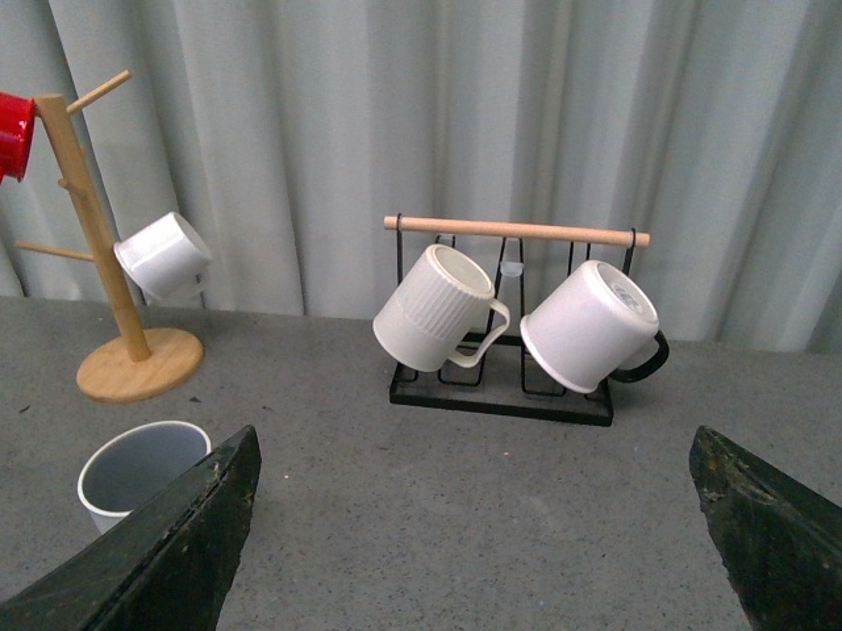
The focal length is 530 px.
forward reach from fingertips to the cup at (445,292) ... 33.0 cm.
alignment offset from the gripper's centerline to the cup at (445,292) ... Right by 1.1 cm, down by 13.5 cm.
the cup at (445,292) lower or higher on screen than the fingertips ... Higher.
